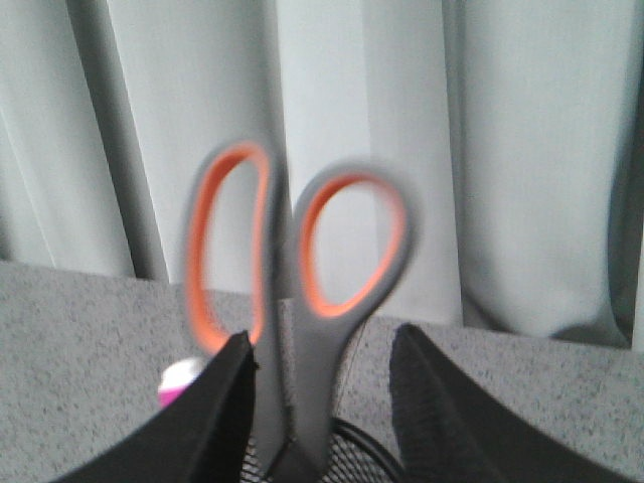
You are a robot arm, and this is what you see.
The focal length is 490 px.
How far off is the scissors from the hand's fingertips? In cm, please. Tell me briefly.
1.9 centimeters.
